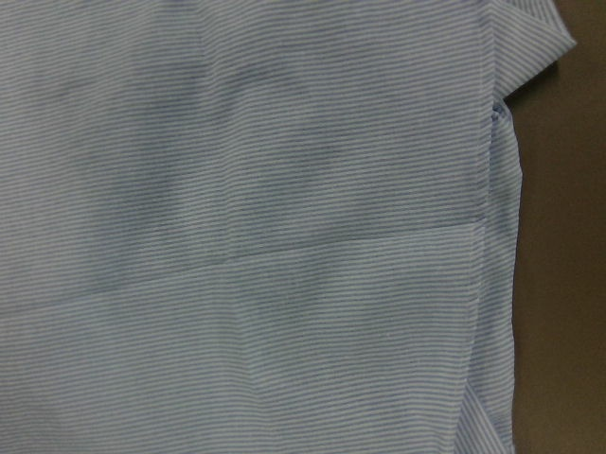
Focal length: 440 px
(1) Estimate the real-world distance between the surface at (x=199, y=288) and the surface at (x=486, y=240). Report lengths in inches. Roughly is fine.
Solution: Approximately 6 in.
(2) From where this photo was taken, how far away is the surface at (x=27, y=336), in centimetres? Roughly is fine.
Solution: Approximately 25 cm.
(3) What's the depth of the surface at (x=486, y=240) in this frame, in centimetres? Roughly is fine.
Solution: Approximately 22 cm.
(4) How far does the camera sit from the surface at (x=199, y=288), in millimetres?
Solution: Approximately 235 mm.
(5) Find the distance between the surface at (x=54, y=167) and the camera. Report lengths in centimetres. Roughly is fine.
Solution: Approximately 24 cm.
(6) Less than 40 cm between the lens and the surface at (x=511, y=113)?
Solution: Yes.
